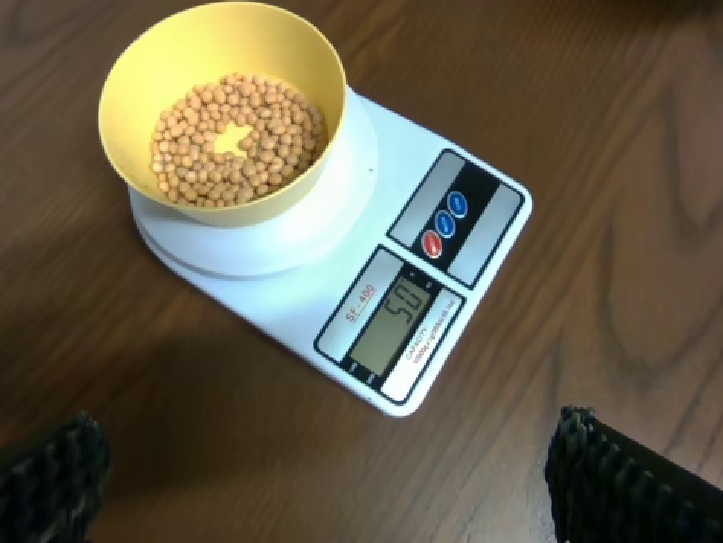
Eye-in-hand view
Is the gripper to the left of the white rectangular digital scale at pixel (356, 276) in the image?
yep

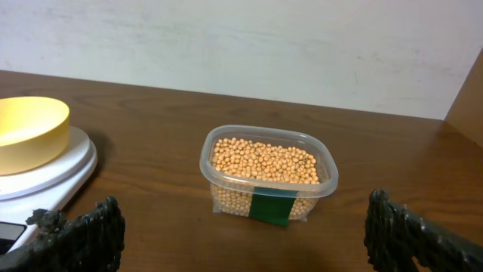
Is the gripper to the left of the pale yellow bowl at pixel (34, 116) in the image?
nope

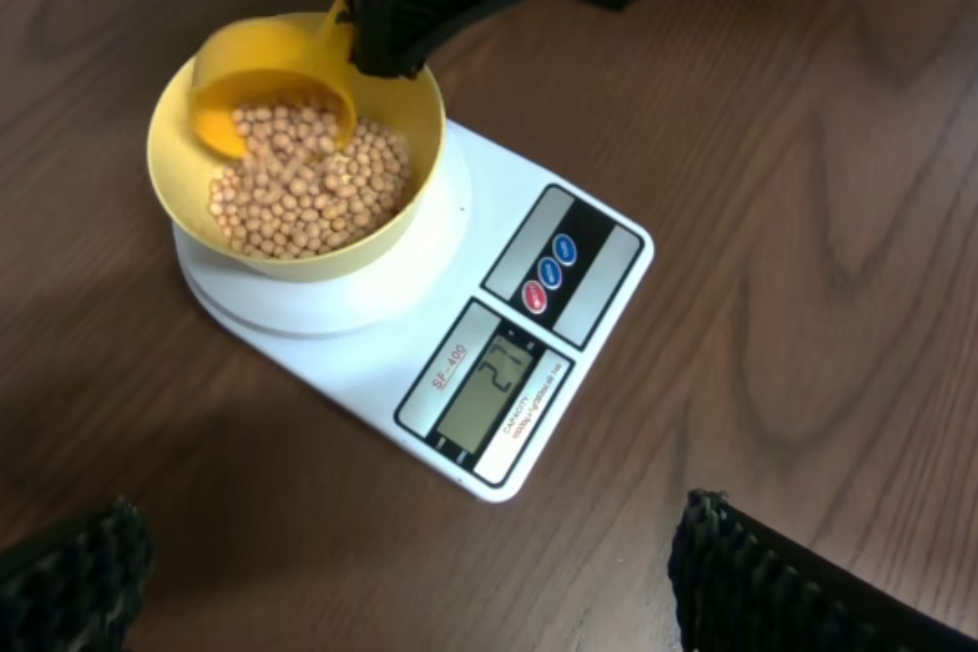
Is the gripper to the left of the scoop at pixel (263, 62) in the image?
nope

